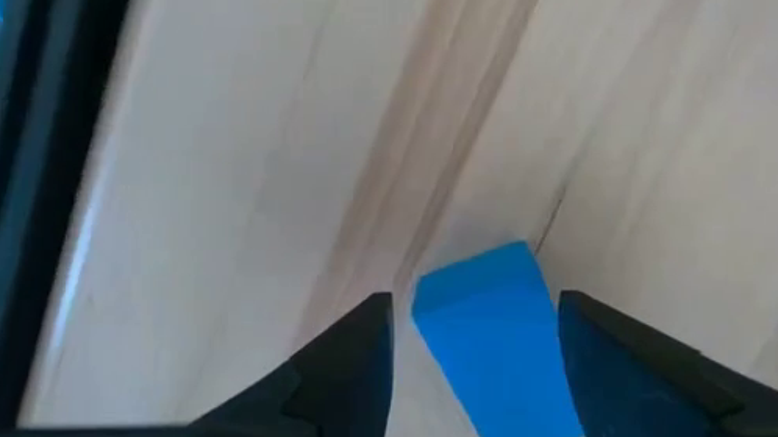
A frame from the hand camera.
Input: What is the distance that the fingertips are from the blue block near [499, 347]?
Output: 1.0 centimeters
